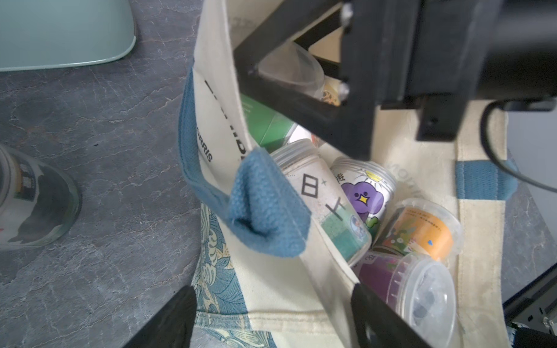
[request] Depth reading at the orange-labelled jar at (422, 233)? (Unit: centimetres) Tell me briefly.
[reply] 19.7 cm, roughly.
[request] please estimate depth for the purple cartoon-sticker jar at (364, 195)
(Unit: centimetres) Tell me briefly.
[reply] Looks like 22.3 cm.
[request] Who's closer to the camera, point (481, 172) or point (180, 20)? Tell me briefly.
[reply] The closer one is point (481, 172).
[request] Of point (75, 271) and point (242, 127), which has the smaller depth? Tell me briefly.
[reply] The closer one is point (242, 127).
